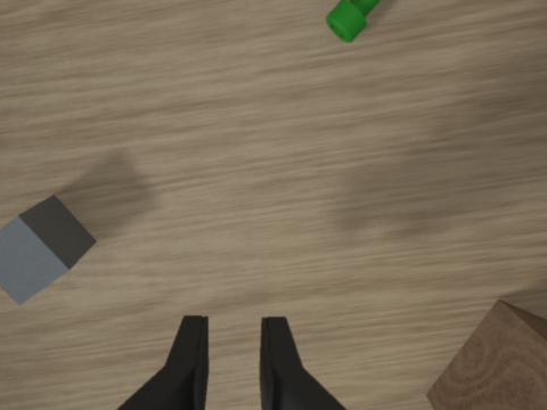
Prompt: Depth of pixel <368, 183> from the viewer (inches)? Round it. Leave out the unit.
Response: 6

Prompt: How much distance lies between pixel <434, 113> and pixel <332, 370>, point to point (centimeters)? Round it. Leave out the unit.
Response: 13

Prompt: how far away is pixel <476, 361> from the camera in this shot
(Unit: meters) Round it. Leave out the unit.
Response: 0.17

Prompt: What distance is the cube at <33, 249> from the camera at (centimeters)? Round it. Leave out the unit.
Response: 13

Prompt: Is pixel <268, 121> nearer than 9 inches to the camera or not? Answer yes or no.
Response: Yes.

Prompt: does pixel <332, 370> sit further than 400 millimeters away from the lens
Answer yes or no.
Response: No.

